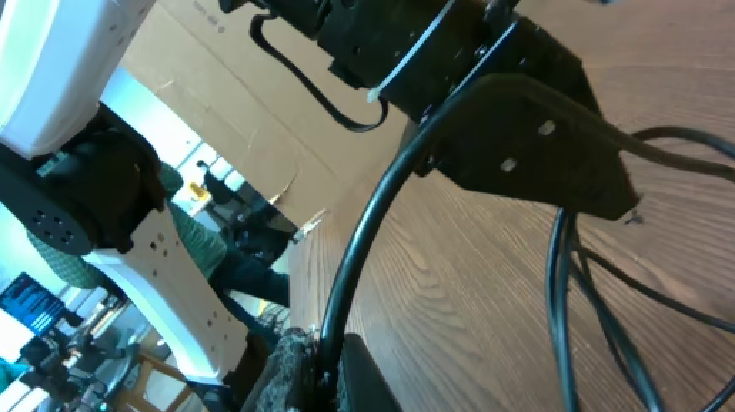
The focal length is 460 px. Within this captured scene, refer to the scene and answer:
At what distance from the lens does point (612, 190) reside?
207 millimetres

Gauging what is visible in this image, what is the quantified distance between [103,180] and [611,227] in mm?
447

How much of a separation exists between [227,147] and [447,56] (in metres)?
0.94

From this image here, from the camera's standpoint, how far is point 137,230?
35.1cm

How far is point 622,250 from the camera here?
433mm

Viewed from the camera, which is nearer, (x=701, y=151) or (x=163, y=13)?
(x=701, y=151)

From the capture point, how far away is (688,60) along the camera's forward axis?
545 mm

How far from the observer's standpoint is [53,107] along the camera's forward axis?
0.844 feet

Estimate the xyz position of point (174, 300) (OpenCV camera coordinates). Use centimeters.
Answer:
(-16.8, 8.2, 39.7)

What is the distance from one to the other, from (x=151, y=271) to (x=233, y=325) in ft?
0.40

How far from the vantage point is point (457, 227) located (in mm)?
651

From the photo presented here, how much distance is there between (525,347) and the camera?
437mm

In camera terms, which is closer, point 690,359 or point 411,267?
point 690,359

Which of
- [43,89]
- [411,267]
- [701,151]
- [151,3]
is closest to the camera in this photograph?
[151,3]

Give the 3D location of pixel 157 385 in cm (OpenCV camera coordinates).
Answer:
(-128.4, 109.9, 278.6)

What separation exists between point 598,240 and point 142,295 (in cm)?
42.3

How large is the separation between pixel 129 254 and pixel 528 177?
0.976ft

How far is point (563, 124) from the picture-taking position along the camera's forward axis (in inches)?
7.11

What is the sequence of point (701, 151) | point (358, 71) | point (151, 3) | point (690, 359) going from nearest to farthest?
point (358, 71) < point (151, 3) < point (690, 359) < point (701, 151)

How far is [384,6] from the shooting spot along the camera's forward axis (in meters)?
0.17

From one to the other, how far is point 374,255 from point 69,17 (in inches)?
23.76

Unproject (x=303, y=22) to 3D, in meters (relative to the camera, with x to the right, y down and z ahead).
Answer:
(-0.026, -0.075, 0.184)

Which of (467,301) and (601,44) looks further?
(601,44)
